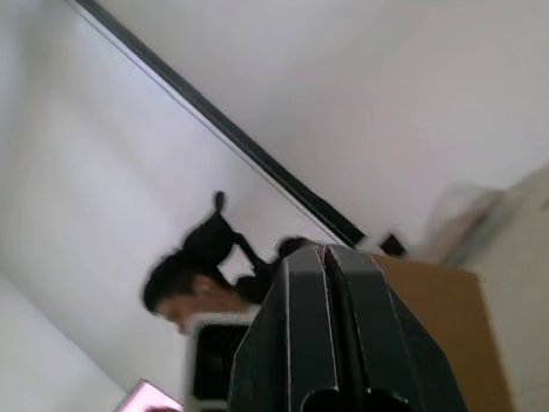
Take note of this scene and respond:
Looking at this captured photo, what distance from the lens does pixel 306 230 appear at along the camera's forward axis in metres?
1.197

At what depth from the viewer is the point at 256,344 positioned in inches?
2.71

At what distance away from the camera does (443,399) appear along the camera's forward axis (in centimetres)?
5.9

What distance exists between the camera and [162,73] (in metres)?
1.175

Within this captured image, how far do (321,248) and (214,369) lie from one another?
0.544 feet

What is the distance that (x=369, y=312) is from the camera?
0.069 meters

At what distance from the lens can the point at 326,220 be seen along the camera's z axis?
1.135 metres

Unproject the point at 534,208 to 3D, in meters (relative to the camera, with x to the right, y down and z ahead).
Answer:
(0.321, 0.004, 0.555)

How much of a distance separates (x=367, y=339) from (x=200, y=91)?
3.840 ft

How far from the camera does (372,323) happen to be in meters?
0.067

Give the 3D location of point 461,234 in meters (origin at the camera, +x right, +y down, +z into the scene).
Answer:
(0.252, 0.039, 0.613)

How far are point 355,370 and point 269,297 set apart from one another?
0.022m

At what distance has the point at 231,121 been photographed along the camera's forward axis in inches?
46.47

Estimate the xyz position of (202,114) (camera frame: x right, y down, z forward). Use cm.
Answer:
(-17.8, -22.5, 117.0)

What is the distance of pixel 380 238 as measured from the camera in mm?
785
